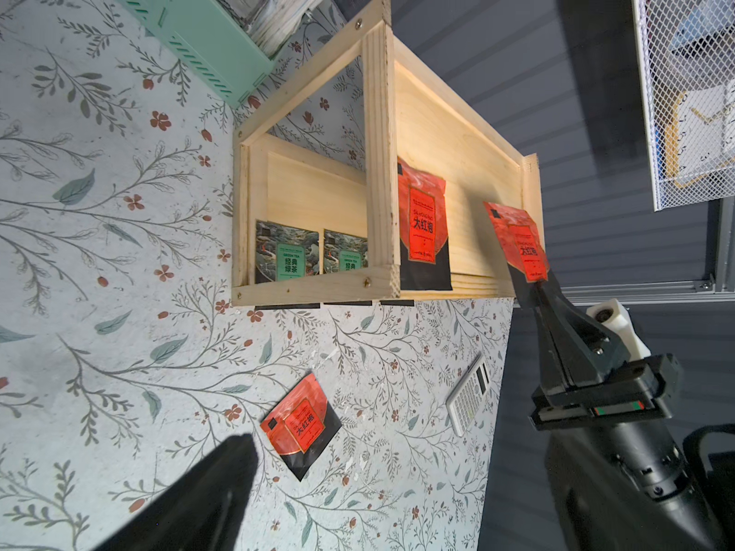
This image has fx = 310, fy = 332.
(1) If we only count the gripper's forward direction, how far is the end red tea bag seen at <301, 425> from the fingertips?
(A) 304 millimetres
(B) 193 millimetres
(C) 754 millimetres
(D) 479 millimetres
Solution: B
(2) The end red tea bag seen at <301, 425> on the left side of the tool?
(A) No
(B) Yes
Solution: B
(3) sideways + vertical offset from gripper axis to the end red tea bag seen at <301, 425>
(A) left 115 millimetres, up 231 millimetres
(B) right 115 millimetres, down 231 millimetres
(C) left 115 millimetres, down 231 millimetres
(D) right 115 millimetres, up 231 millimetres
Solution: C
